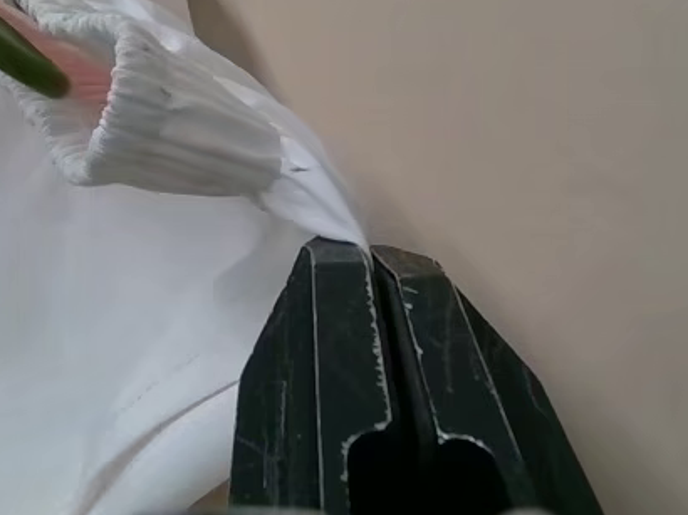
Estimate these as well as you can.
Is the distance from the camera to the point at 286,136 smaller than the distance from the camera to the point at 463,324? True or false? false
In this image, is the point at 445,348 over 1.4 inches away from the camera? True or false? true
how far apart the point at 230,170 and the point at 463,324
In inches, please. 1.5 inches
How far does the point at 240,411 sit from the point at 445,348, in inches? 0.8 inches
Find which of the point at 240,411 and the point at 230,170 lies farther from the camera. the point at 230,170
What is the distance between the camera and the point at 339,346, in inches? 2.5 inches
